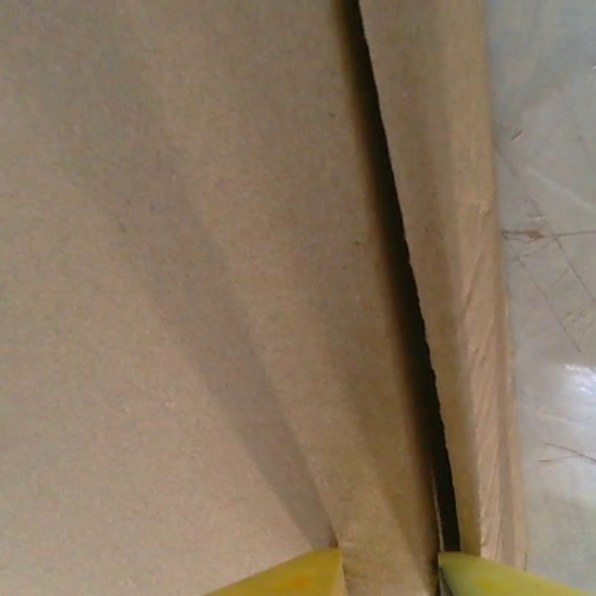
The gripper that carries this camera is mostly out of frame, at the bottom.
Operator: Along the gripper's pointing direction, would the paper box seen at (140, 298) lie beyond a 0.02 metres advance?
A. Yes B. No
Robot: A.
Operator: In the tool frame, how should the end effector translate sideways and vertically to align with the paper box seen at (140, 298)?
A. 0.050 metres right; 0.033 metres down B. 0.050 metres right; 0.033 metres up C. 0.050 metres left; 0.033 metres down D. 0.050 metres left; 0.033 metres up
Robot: D.
